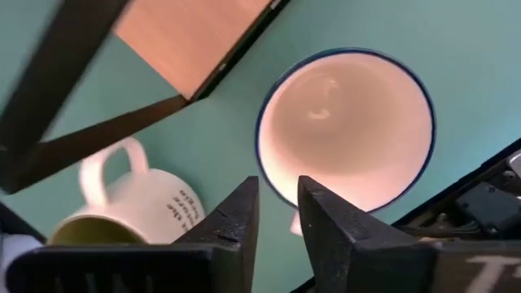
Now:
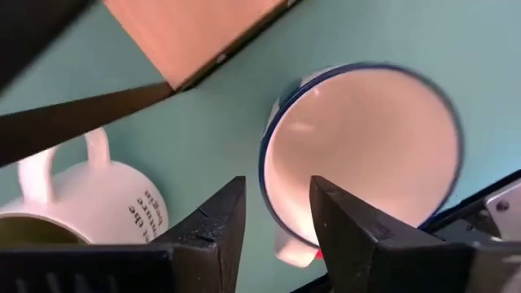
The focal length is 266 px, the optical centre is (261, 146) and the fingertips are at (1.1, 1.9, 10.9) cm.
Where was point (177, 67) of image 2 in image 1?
[187, 81]
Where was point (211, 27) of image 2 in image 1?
[209, 44]
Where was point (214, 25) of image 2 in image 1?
[209, 41]
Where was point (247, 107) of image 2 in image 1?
[255, 107]
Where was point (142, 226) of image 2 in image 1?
[181, 219]
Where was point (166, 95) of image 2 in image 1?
[182, 106]
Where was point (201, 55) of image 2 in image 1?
[205, 68]
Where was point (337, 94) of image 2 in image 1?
[328, 80]
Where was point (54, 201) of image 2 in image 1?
[109, 203]
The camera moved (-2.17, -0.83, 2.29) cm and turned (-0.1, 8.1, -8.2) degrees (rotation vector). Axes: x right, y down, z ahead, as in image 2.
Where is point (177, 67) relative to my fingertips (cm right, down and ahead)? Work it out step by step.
Match in image 1: (187, 81)
Lens distortion: small
Corrected for the turn = (187, 81) rotated by (0.1, -8.1, 8.2) degrees = (155, 64)
Disparity in x = 155 - 177 = -22 px
Pixels from centre = 155 - 261 = -106 px
Depth = (focal length · move right - pixels from centre · move ahead) / disparity = (266 · (-2.17) - (-106) · 2.29) / (-22) = (-577.22 - (-242.74)) / (-22) = -334.48 / (-22) = 15.2 cm
Right of the camera = (x - centre x) · depth / focal length = (177 - 261) · 15.2 / 266 = -4.8 cm
Down from the camera = (y - centre y) · depth / focal length = (67 - 146) · 15.2 / 266 = -4.5 cm
Offset = (right, down, depth) - fingertips = (-4.8, -4.5, 15.2) - (1.1, 1.9, 10.9) = (-5.9, -6.4, 4.3) cm
If I closed now, would that point be between the fingertips? no
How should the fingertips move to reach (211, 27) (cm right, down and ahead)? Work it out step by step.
Match in image 1: (209, 44)
Lens distortion: small
Corrected for the turn = (209, 44) rotated by (0.1, -8.1, 8.2) degrees = (185, 31)
Disparity in x = 185 - 211 = -26 px
Pixels from centre = 185 - 261 = -76 px
Depth = (focal length · move right - pixels from centre · move ahead) / disparity = (266 · (-2.17) - (-76) · 2.29) / (-26) = (-577.22 - (-174.04)) / (-26) = -403.18 / (-26) = 15.5 cm
Right of the camera = (x - centre x) · depth / focal length = (211 - 261) · 15.5 / 266 = -2.9 cm
Down from the camera = (y - centre y) · depth / focal length = (27 - 146) · 15.5 / 266 = -6.9 cm
Offset = (right, down, depth) - fingertips = (-2.9, -6.9, 15.5) - (1.1, 1.9, 10.9) = (-4.0, -8.8, 4.6) cm
If I closed now, would that point be between the fingertips? no
